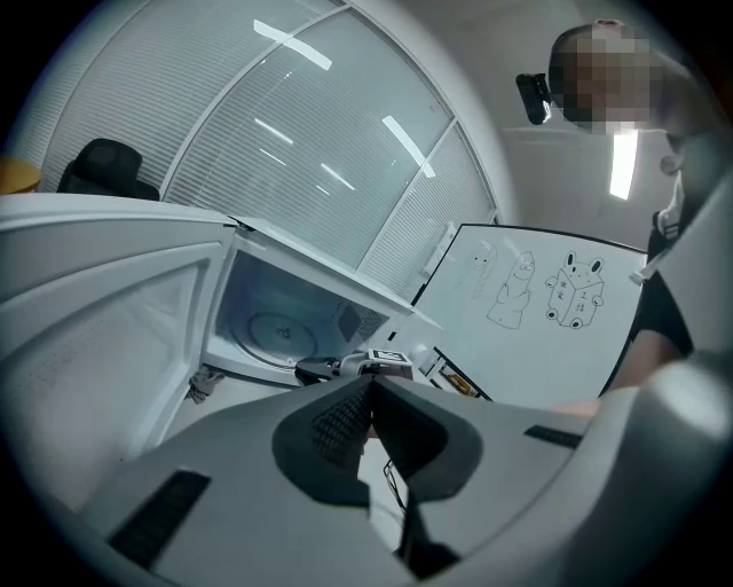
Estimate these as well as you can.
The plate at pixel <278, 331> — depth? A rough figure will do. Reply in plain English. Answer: The camera is separated from the plate at pixel <278, 331> by 15 inches.
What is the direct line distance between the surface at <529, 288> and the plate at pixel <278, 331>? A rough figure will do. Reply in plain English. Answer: A string stretched from the surface at <529, 288> to the plate at pixel <278, 331> would measure 41 inches.
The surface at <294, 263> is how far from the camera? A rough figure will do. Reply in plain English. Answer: The range from the camera to the surface at <294, 263> is 9 inches.
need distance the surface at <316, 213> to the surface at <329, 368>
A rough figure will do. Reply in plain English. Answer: The distance from the surface at <316, 213> to the surface at <329, 368> is 32 inches.
